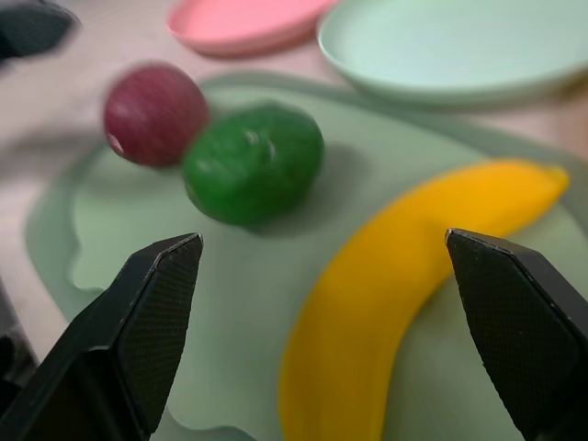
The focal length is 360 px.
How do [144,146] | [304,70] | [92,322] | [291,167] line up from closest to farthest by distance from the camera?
[92,322] → [291,167] → [144,146] → [304,70]

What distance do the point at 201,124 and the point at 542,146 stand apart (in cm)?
17.6

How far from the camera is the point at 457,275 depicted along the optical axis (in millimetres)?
93

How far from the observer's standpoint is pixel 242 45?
28.6cm

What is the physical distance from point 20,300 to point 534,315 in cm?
23.1

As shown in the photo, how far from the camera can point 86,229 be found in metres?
0.22

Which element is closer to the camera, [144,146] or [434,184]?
[434,184]

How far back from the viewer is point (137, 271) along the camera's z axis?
0.231 feet

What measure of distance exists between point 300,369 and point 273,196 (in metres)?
0.07

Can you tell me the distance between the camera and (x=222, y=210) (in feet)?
0.50

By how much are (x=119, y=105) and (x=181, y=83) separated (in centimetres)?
3.6

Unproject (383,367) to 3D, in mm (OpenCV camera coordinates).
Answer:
(28, 44, 106)

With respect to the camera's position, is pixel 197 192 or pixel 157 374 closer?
pixel 157 374

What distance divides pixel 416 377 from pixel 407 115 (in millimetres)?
142

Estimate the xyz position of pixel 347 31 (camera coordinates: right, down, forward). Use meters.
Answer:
(0.045, -0.146, 0.277)

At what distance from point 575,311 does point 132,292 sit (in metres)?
0.08

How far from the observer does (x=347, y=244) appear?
130mm

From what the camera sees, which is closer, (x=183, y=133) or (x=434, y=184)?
(x=434, y=184)

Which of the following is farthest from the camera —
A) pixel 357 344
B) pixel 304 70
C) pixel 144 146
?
pixel 304 70

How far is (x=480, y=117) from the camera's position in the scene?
0.606 feet

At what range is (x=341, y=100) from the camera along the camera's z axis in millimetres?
227

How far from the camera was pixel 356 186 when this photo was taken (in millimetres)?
178

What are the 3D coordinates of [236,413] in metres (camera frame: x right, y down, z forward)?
(-0.018, 0.065, 0.120)
